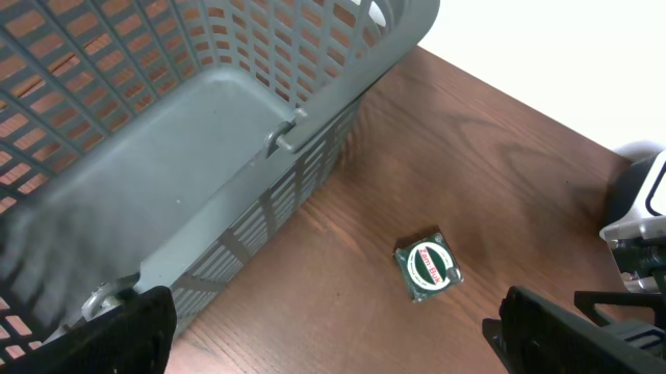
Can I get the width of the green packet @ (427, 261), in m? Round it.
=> 0.07 m
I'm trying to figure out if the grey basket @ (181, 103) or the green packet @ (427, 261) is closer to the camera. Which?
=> the green packet
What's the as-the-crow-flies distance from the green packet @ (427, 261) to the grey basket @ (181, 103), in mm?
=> 390 mm
